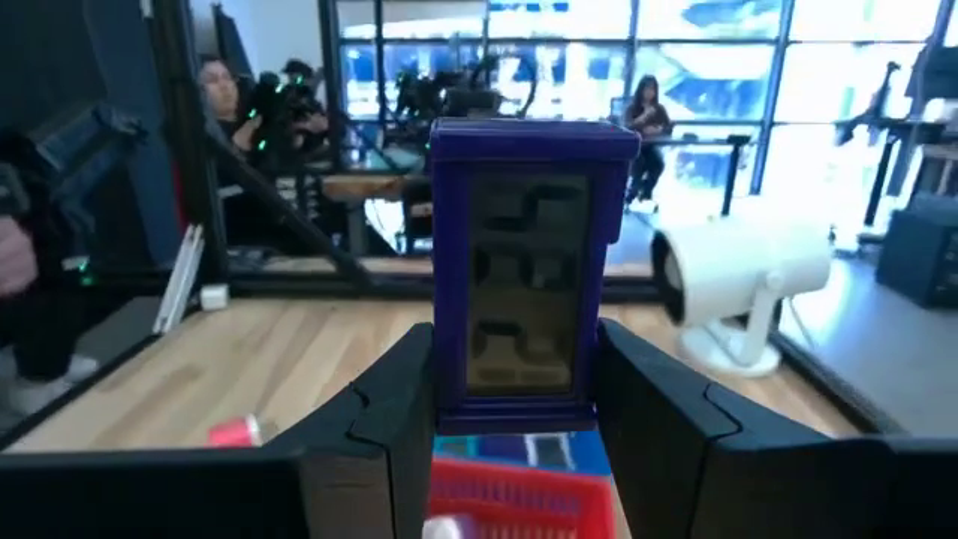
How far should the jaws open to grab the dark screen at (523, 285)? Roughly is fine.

0.02 metres

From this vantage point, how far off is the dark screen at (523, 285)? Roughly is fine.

0.09 metres

